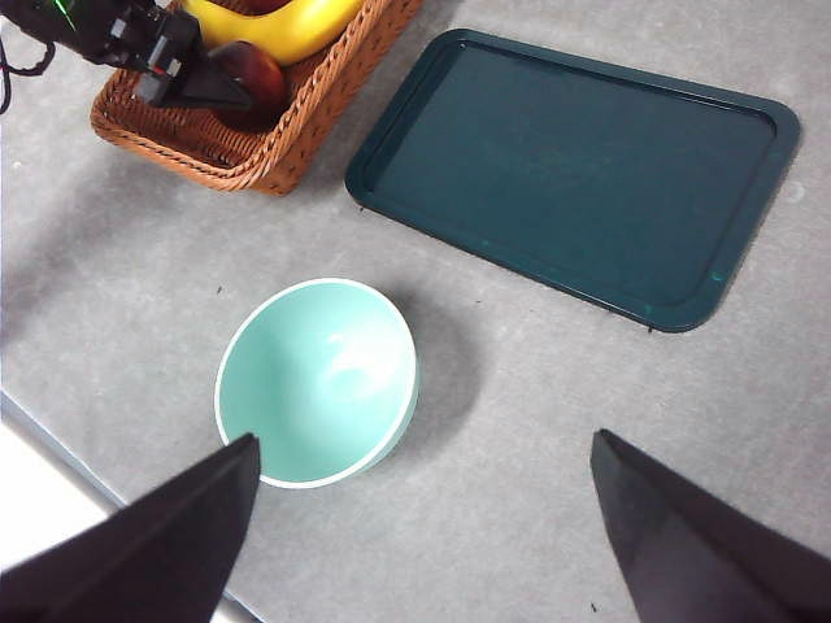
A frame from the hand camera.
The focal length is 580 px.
Q: is the dark green tray at (x=618, y=184) more right than the gripper fingers
True or false?
A: true
Q: gripper-frame offset to the basket at (x=316, y=100)? Use a full sentence.
A: The fingertips will meet the basket at (x=316, y=100) after a gripper-frame move of 7.5 cm to the left, 6.0 cm up and 32.0 cm forward.
Q: What advance is still needed to bring the fingertips level with the teal ceramic bowl at (x=318, y=375)? Use a full sentence.
A: The forward offset of the teal ceramic bowl at (x=318, y=375) from the gripper's fingertips along the gripper's axis is 23.6 cm.
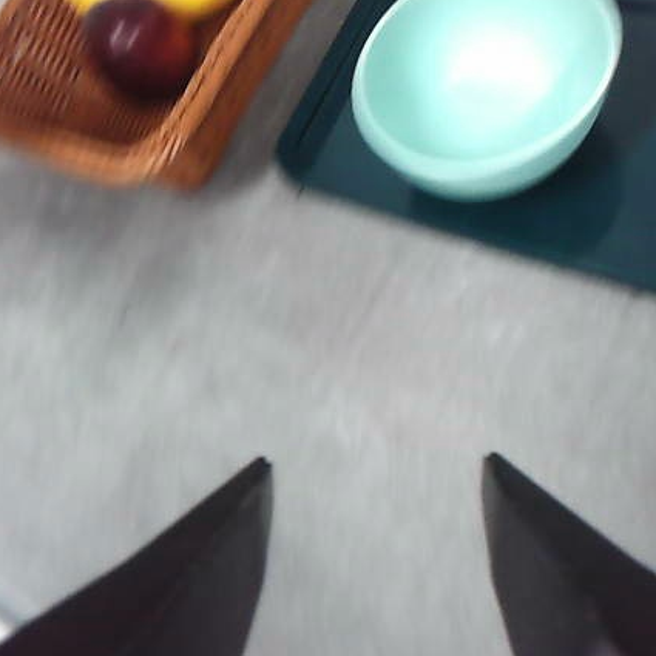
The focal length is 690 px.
Q: is the basket at (x=27, y=90) more right than the gripper fingers
True or false?
A: false
Q: gripper-frame offset to the teal bowl at (x=486, y=70)? Use a full sentence.
A: The fingertips will meet the teal bowl at (x=486, y=70) after a gripper-frame move of 6.1 cm to the right, 5.7 cm up and 29.2 cm forward.
Q: What advance is still needed to bring the fingertips level with the basket at (x=27, y=90)? Use a full sentence.
A: The forward offset of the basket at (x=27, y=90) from the gripper's fingertips along the gripper's axis is 37.8 cm.
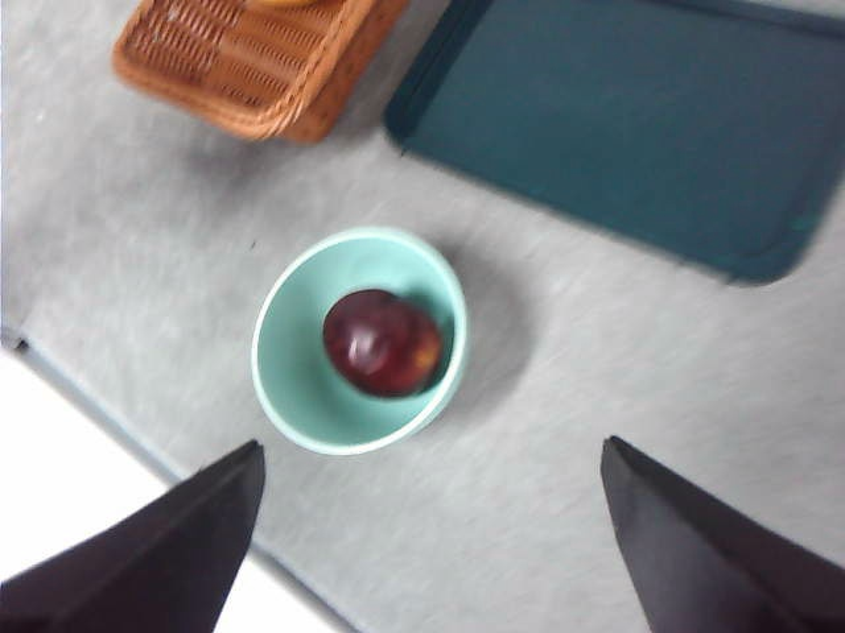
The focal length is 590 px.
Q: is the dark green tray at (x=679, y=124) more right than the gripper fingers
True or false?
A: true
Q: gripper-frame offset to the basket at (x=256, y=69)? Use a full sentence.
A: The fingertips will meet the basket at (x=256, y=69) after a gripper-frame move of 13.5 cm to the left, 8.2 cm up and 39.1 cm forward.
Q: What advance is still needed to bring the fingertips level with the plum at (x=383, y=342)? Use a full sentence.
A: The forward offset of the plum at (x=383, y=342) from the gripper's fingertips along the gripper's axis is 17.1 cm.
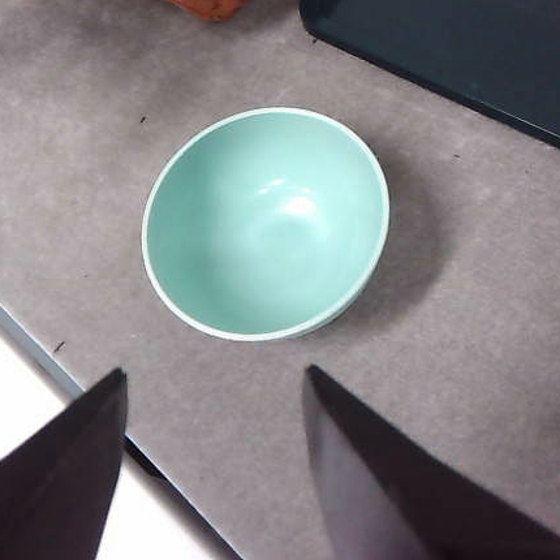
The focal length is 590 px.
Q: is the teal bowl at (x=263, y=233) more right than the gripper fingers
True or false?
A: true
Q: What advance is still needed to bring the fingertips level with the teal bowl at (x=263, y=233)? Use a full sentence.
A: The forward offset of the teal bowl at (x=263, y=233) from the gripper's fingertips along the gripper's axis is 20.9 cm.
